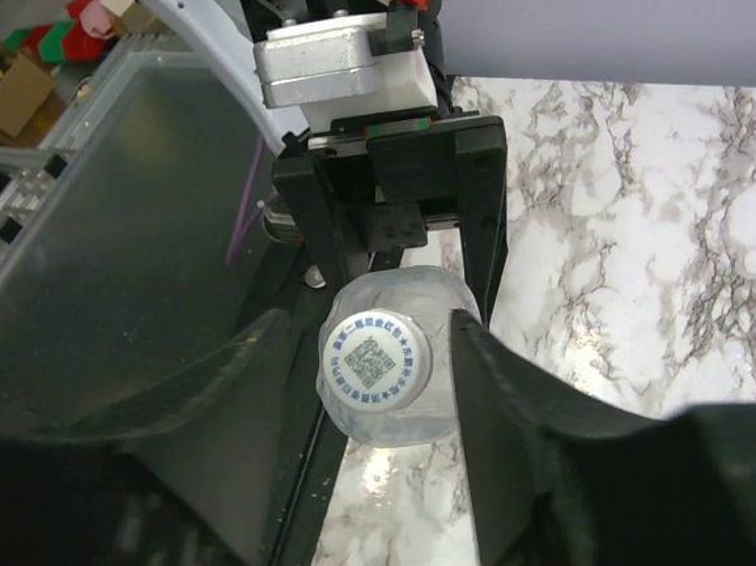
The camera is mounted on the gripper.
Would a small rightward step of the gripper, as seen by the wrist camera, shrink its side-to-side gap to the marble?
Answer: Yes.
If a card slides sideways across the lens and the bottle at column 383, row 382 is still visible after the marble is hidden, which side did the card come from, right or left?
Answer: Right.
